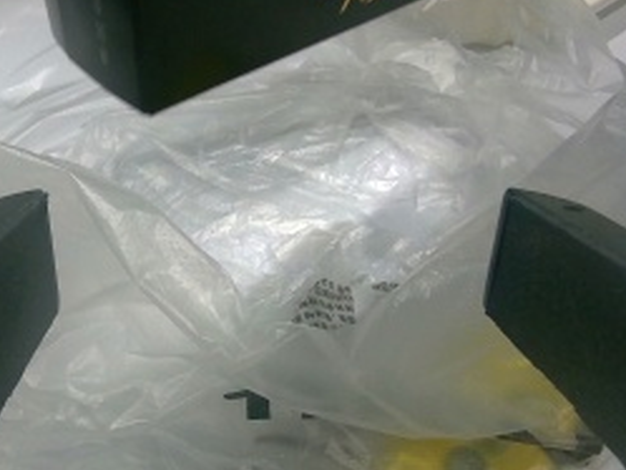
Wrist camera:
- Give me the direct distance from the plastic bag at (292, 217) to pixel (619, 282). (Unit: inches) Tell me briefly.
- About 6.8 inches, straight-line.
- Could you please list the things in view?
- Clear plastic wrapping, dark gripper fingers, a dark angular object with gold marking, something yellow
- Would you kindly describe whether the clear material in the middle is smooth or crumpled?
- Crumpled and wrinkled
- which one is more distant pixel (49, 383) or pixel (559, 13)
Answer in a sentence.
- Pixel (559, 13) lies farther out.
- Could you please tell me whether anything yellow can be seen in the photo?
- Yes, there is something yellow near the bottom right.
- Compute the depth of the plastic bag at (292, 217) in camera coordinates. (Unit: inches) Tell me briefly.
- Looks like 9.7 inches.
- Tell me the distance from the camera to pixel (353, 365). (Unit: inches) Answer in a sentence.
- Its depth is about 4.9 inches.
